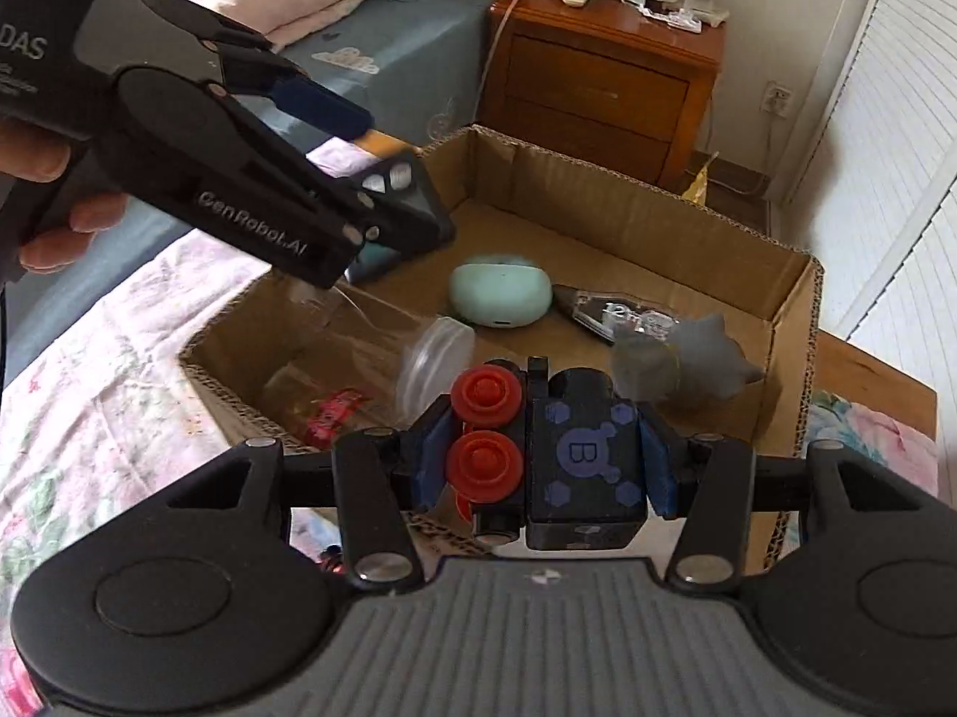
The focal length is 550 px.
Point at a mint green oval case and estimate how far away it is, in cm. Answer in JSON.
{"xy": [499, 293], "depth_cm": 30.3}
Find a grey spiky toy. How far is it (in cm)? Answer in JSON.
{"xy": [681, 356], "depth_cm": 26.3}
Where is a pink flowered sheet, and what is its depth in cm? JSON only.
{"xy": [92, 359], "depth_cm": 26.0}
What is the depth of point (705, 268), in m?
0.350
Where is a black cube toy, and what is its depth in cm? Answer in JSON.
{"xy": [585, 458], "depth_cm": 12.1}
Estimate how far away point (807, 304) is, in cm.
28.8
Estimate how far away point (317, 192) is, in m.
0.151
